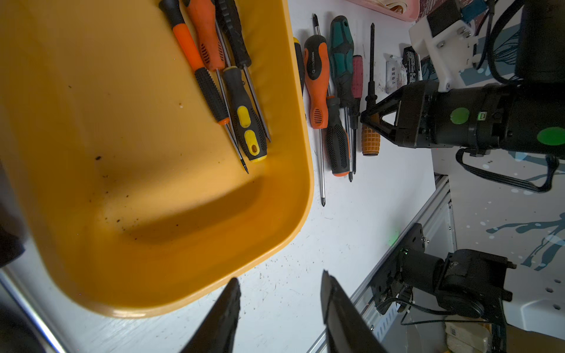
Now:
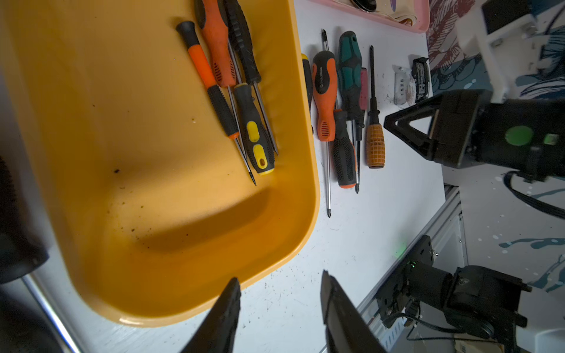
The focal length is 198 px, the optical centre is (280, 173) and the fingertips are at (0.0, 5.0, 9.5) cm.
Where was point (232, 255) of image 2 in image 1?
[224, 244]
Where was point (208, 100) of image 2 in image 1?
[195, 84]
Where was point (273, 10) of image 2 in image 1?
out of view
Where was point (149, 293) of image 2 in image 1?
[138, 284]
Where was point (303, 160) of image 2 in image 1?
[296, 146]
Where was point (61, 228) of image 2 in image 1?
[36, 222]
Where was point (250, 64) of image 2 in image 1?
[239, 46]
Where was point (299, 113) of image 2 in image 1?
[292, 95]
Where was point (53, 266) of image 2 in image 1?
[29, 260]
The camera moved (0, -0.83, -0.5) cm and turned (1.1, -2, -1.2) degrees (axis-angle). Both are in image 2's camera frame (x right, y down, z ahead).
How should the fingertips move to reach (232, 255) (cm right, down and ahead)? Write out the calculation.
In image 1: (224, 244)
Lens distortion: small
With the camera's turn undone = (224, 244) rotated by (-1.1, 2, 1.2) degrees = (230, 247)
Shift in y = 247 − 255 = -8 px, too small to triangulate
Depth by eye ≈ 17.0 cm
Right of the camera ≈ -4.2 cm
Down from the camera ≈ 6.6 cm
Offset = (right, down, depth) − fingertips = (-4.2, 6.6, 17.0) − (0.0, 5.0, 9.5) = (-4.2, 1.6, 7.5) cm
Would the fingertips close on that exact spot? no
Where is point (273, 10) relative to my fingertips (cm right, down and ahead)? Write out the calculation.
In image 1: out of view, so can't triangulate
Depth by eye ≈ 16.0 cm
Right of the camera ≈ -0.6 cm
Down from the camera ≈ -12.3 cm
Offset = (right, down, depth) − fingertips = (-0.6, -12.3, 16.0) − (0.0, 5.0, 9.5) = (-0.6, -17.3, 6.5) cm
Would the fingertips close on that exact spot? no
